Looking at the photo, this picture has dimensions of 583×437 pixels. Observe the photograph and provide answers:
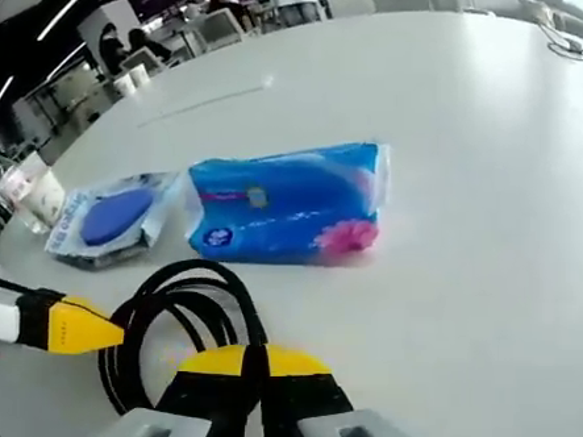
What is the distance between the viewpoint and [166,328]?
158 millimetres

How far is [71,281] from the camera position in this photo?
21.6 cm

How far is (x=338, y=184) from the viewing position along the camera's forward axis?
0.172 metres

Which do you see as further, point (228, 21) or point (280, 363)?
point (228, 21)

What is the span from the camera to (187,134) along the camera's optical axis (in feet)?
1.176

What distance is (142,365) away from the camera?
14.1 centimetres

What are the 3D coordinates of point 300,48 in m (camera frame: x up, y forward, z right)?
(0.377, 0.534, 0.032)

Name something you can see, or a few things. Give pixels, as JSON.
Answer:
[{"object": "looped black cable", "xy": [174, 317]}, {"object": "white desk", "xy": [503, 166]}]

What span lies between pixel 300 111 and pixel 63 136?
17.327 feet

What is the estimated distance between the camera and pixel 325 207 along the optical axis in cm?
17.8

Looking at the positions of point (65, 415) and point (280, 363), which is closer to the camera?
point (280, 363)

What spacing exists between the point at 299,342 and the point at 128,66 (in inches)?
125.19

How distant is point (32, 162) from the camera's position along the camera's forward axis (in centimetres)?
134.0

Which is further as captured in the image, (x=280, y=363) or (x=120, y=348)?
(x=120, y=348)

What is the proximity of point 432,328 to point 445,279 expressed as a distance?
0.096ft

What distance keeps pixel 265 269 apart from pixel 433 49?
1.535 feet

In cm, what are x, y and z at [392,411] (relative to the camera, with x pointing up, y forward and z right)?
(-8.6, 9.8, 5.0)

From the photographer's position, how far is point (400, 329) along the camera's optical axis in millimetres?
125
